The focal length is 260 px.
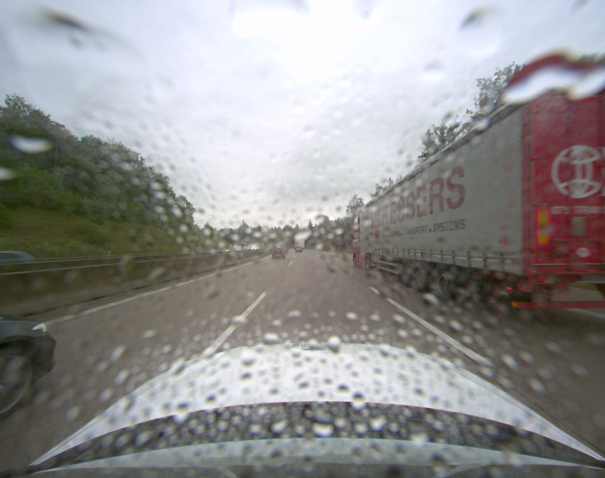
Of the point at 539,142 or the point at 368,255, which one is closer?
the point at 539,142

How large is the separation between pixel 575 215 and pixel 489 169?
182 cm

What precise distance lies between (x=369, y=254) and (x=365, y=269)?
860 mm

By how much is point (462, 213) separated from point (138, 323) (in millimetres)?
7379

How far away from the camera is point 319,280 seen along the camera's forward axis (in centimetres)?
1139

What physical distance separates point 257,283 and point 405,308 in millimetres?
6506

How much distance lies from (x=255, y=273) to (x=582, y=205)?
1351 cm

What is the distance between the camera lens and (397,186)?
1012cm

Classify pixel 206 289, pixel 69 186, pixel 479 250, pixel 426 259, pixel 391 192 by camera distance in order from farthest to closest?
1. pixel 69 186
2. pixel 391 192
3. pixel 206 289
4. pixel 426 259
5. pixel 479 250

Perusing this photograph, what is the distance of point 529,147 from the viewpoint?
12.1 ft

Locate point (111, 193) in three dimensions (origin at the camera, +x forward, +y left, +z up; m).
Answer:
(71.45, 51.67, 11.95)

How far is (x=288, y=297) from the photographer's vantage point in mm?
7708

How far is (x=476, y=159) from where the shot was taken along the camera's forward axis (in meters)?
5.29

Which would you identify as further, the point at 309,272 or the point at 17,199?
the point at 17,199

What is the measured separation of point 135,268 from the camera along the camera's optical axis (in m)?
10.0

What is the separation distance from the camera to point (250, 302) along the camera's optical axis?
7222 mm

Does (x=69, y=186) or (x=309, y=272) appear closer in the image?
(x=309, y=272)

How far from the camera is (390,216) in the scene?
10.9 metres

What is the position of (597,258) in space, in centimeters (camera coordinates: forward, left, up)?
(329, -391, -26)

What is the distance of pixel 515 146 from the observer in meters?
3.97

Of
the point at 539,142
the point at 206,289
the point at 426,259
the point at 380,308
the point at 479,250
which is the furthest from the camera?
the point at 206,289

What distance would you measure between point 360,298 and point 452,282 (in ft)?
7.78

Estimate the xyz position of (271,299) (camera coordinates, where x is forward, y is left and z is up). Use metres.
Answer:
(7.47, 0.89, -1.75)
